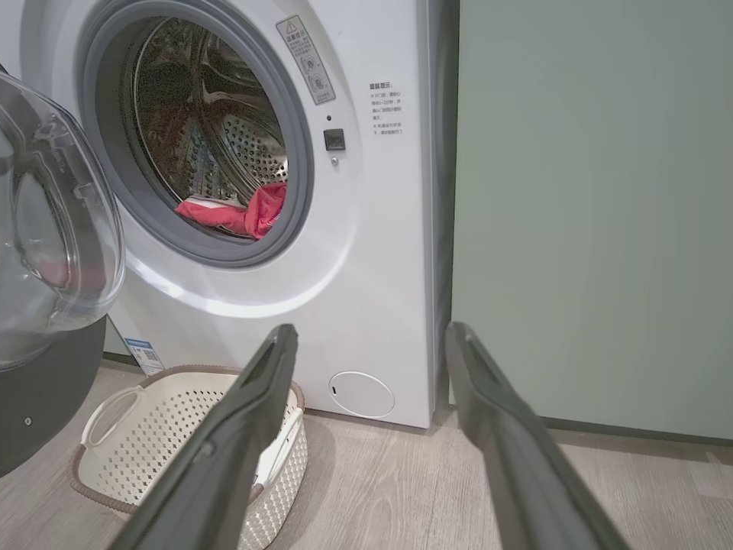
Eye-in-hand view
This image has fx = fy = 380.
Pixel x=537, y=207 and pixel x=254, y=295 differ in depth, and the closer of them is pixel x=537, y=207.
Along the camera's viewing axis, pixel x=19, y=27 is 18.7 inches out.
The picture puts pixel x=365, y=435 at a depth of 26.3 inches.
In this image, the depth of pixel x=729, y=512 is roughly 19.0 inches.
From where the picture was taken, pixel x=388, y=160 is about 16.4 inches away.
